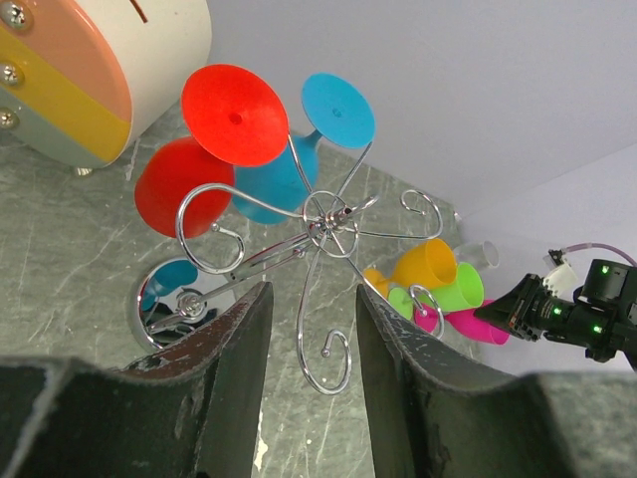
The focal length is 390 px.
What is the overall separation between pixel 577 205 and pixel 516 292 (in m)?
0.378

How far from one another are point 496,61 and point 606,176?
1.389ft

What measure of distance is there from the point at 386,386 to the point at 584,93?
81.2 centimetres

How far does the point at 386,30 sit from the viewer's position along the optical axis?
1.921ft

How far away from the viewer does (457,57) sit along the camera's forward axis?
627 millimetres

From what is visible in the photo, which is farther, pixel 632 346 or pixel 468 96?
pixel 468 96

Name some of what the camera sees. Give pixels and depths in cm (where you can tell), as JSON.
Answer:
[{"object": "blue wine glass", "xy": [274, 184]}, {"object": "red wine glass", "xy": [189, 189]}, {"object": "grey table", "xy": [60, 259], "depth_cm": 46.2}, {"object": "wine glass rack", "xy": [329, 214]}, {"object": "beige drum", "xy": [90, 60], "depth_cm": 33.8}]

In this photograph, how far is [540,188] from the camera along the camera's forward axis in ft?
3.119

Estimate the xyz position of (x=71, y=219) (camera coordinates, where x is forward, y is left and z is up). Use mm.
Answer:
(485, 310, 28)

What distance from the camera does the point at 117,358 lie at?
0.464 m

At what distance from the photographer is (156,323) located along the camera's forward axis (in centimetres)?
48.7

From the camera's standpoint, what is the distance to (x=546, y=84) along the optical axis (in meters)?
0.673

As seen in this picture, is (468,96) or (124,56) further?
(468,96)

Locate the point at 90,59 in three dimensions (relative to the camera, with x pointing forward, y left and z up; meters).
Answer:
(0.338, 0.200, 0.160)

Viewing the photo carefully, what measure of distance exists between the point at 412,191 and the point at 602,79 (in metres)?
0.436

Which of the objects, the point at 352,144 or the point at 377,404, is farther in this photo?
the point at 352,144

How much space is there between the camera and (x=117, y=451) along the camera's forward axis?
4.3 cm

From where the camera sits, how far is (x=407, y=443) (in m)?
0.077
